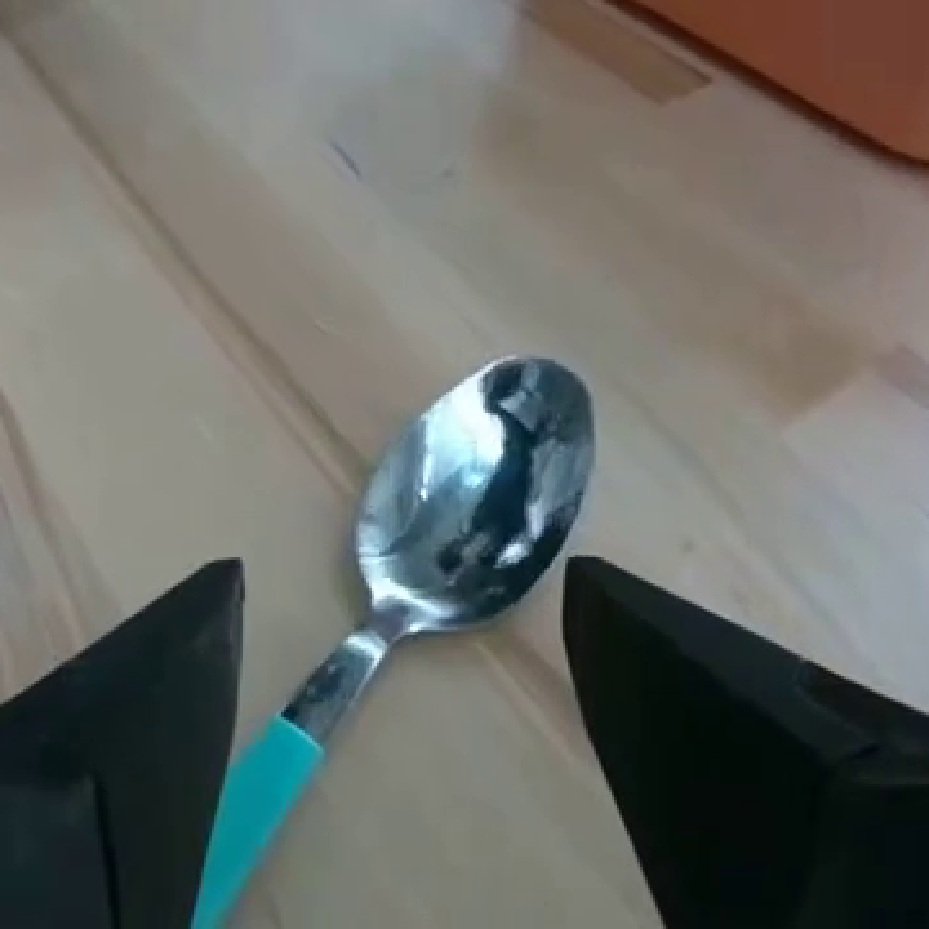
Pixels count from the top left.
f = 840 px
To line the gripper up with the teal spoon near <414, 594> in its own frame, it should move 0.2 centimeters to the right and 2.1 centimeters down.
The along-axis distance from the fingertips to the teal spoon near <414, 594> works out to 3.8 centimeters.
